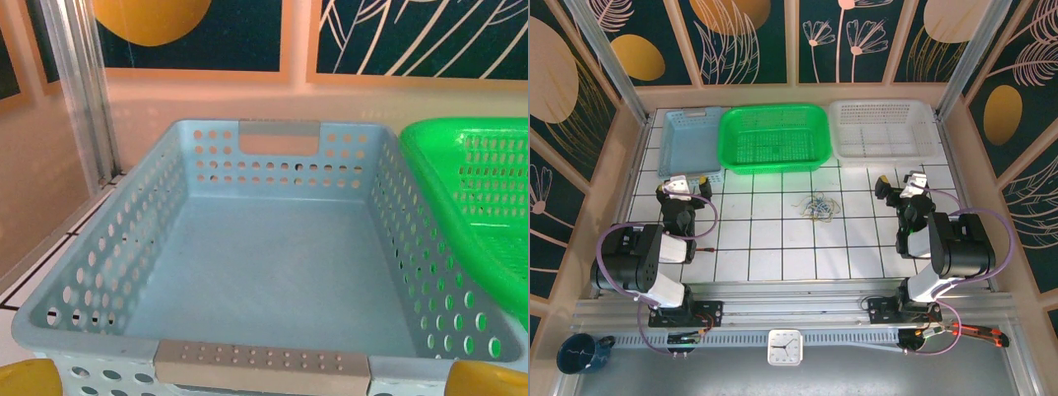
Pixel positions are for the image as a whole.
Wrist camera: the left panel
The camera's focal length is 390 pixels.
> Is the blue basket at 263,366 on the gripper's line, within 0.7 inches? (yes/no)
no
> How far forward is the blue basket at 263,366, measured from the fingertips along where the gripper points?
roughly 0.037 meters
